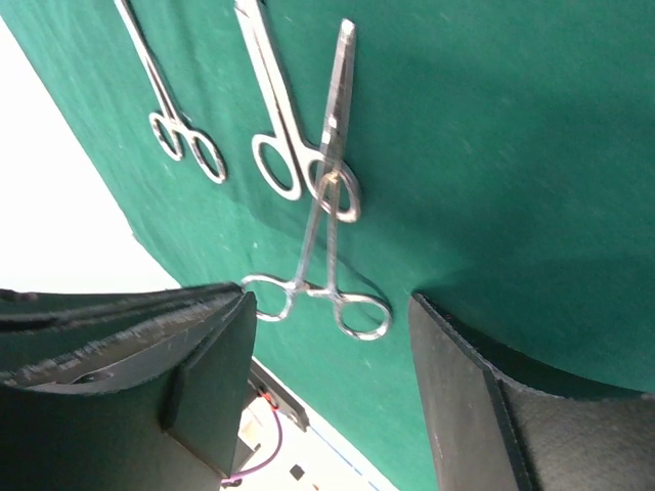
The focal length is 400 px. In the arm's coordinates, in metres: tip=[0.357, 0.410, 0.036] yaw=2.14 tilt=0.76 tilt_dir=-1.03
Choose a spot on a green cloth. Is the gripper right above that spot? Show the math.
Green cloth: at (501, 152)
Where the gripper would land: (365, 270)
Gap right in the image ≈ 0.035 m
Gap up in the image ≈ 0.074 m
Image right, in the arm's axes = (cos(yaw), sin(yaw)) = (cos(2.14), sin(2.14)) = (-0.539, 0.842)
Image up, in the arm's axes = (-sin(yaw), cos(yaw)) = (-0.842, -0.539)
Move = gap right × image right + gap up × image up = 0.035 × (-0.539, 0.842) + 0.074 × (-0.842, -0.539) = (-0.081, -0.010) m
New position = tip + move = (0.357, 0.410) + (-0.081, -0.010) = (0.276, 0.400) m
Length of the move = √((-0.081)² + (-0.010)²) = 0.082 m
Lined up (within 0.02 m)? 0.082 ≥ 0.02, so no
